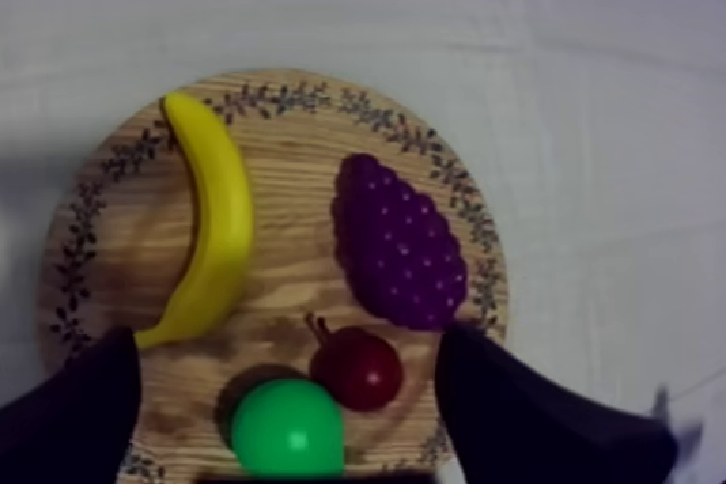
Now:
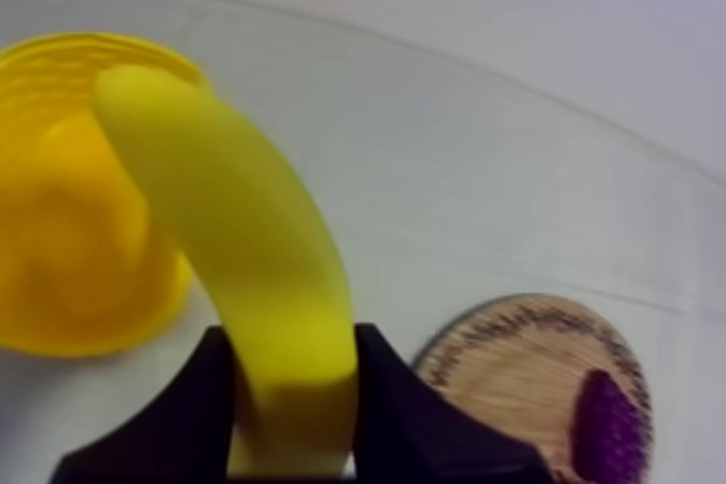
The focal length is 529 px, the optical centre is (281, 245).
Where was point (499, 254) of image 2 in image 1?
[150, 43]
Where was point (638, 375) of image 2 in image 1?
[436, 149]
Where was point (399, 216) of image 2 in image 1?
[2, 50]
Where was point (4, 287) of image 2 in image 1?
out of view
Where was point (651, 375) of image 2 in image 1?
[468, 145]
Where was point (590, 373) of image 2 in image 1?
[343, 163]
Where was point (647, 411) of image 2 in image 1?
[470, 198]
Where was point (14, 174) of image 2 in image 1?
out of view
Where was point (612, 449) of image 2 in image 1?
[396, 272]
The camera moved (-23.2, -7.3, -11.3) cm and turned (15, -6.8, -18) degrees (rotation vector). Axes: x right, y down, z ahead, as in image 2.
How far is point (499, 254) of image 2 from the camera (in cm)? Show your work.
Same point in image 1: (150, 43)
Lens distortion: too large to triangulate
Depth: about 49.2 cm
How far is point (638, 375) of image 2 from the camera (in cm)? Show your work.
Same point in image 1: (436, 149)
Lens distortion: too large to triangulate
Depth: about 46.3 cm
